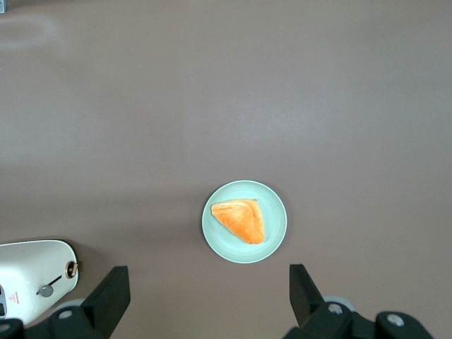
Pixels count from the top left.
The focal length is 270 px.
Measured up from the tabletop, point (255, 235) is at 1.3 inches.
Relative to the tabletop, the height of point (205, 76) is 0.0 inches.
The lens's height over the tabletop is 25.5 inches.
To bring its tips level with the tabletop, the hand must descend 19.6 inches.
